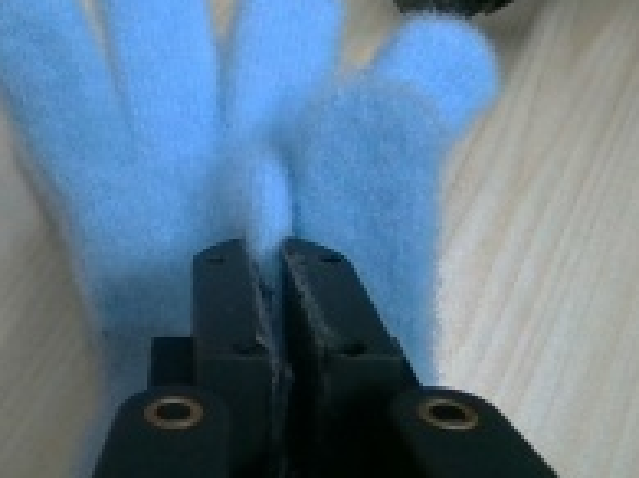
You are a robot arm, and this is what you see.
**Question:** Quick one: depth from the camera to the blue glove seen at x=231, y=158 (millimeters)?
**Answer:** 123 millimeters.

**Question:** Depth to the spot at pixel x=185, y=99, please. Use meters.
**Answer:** 0.126 meters.

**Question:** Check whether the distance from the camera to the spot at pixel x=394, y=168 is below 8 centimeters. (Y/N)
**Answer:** N.

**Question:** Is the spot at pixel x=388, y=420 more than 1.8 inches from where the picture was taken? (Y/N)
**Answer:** Y.

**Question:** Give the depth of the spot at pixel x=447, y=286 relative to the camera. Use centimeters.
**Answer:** 17.5 centimeters.

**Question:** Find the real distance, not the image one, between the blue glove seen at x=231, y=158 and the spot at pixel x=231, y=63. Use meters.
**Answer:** 0.024 meters.

